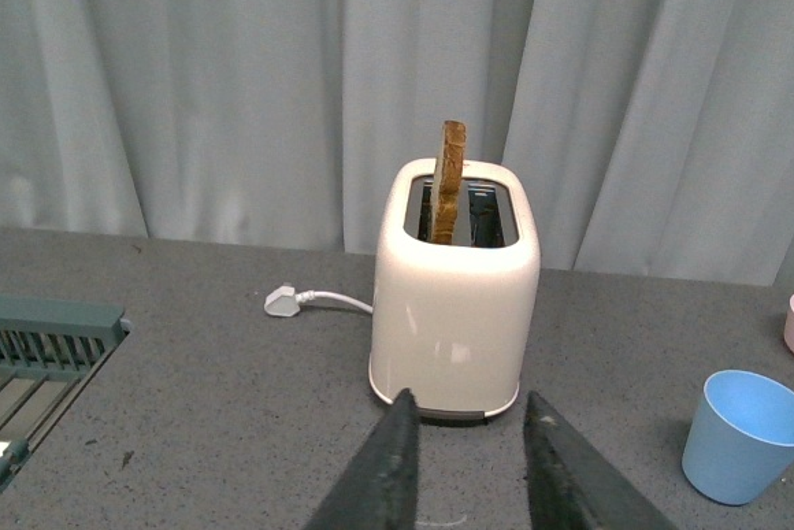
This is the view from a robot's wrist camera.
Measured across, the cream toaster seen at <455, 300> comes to 12.2 centimetres.
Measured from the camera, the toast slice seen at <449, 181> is 39.2 centimetres away.
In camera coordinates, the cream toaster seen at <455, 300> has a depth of 40.5 centimetres.
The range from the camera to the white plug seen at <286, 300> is 59.3 centimetres.
